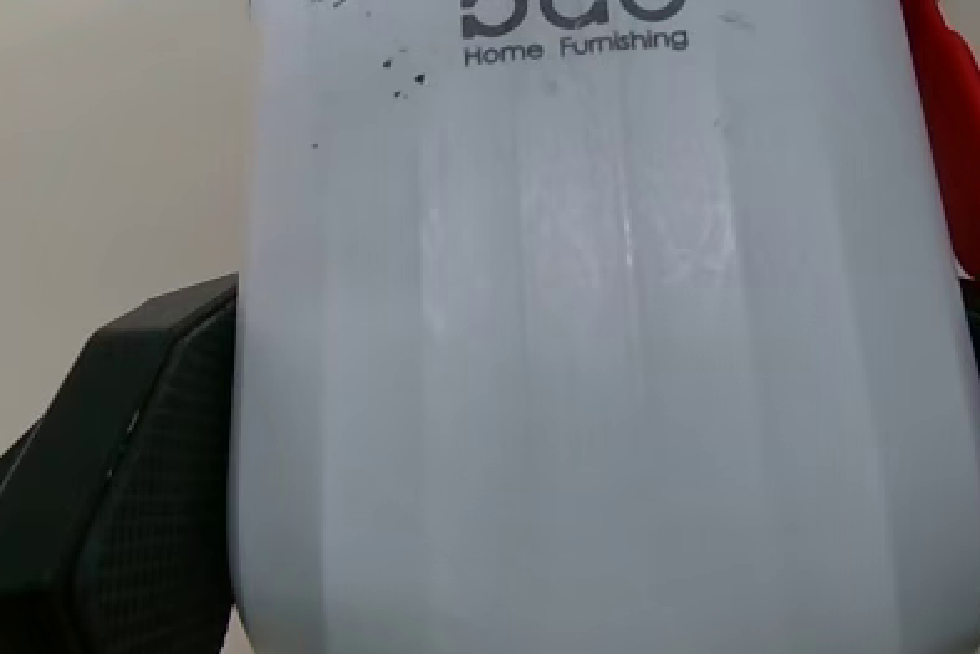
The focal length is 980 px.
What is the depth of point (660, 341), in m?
0.073
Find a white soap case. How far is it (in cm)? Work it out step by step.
Pixel: (613, 374)
Opposite edges: (239, 297), (965, 327)
Size in the image = sqrt((965 - 239)**2 + (327 - 297)**2) = 727 px
Real size ~ 5.9 cm
Depth = focal length * real size / size in the image = 980 * 5.9 / 727 = 8.0 cm
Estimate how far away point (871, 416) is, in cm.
7.1
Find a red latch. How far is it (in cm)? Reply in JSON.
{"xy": [956, 138], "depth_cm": 9.8}
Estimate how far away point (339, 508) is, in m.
0.072
